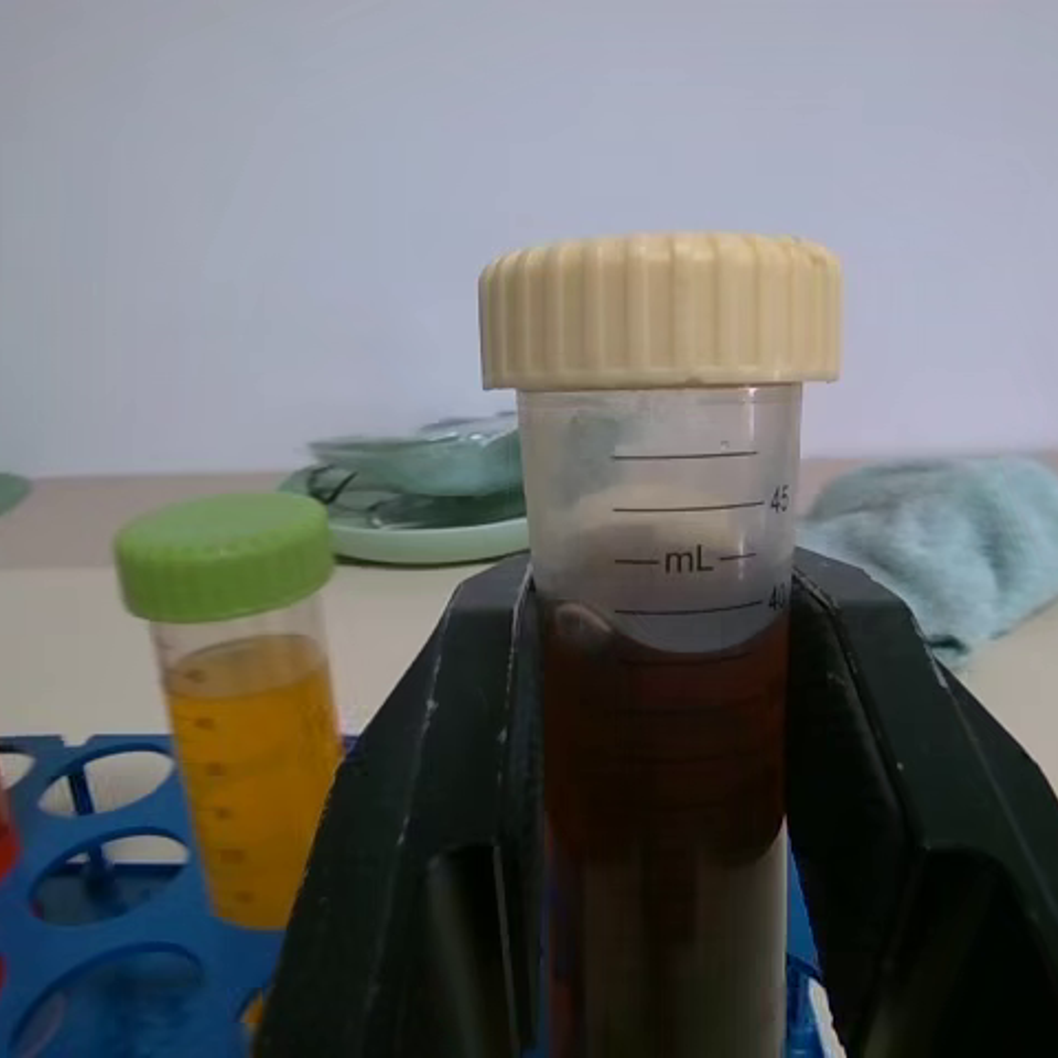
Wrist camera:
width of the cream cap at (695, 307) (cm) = 1.2
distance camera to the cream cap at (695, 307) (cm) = 7.0
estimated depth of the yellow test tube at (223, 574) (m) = 0.140
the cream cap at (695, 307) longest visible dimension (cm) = 3.2
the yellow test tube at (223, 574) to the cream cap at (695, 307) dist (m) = 0.099
